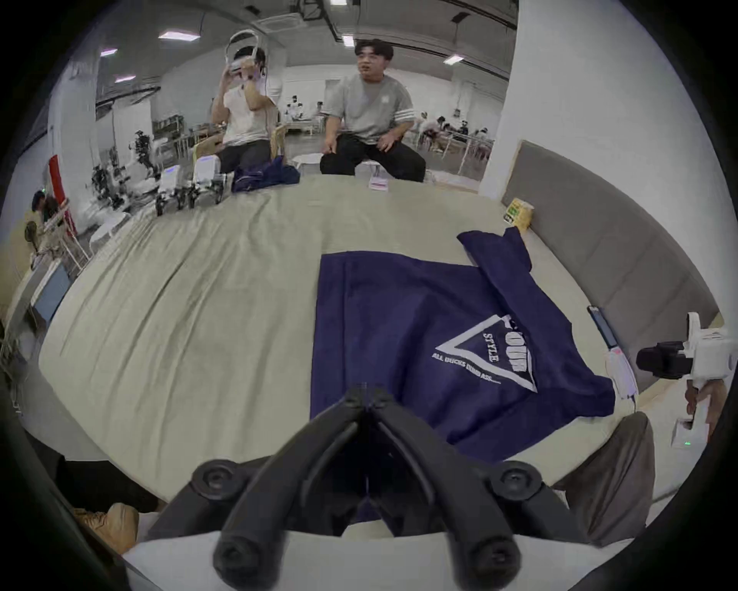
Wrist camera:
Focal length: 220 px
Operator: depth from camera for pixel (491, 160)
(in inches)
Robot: about 46.8 inches
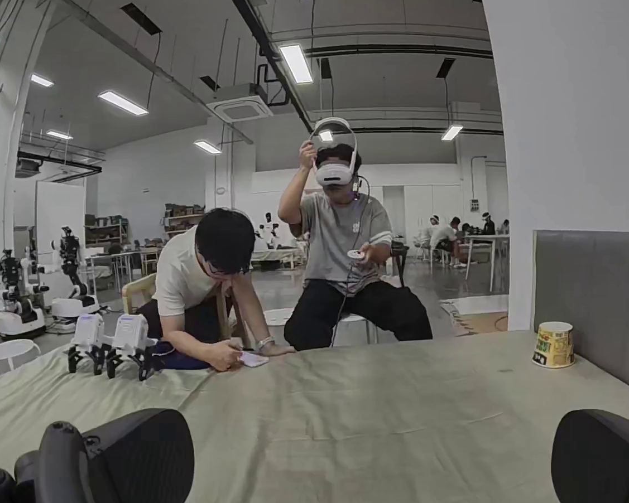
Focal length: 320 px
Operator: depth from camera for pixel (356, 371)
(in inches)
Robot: about 32.9 inches
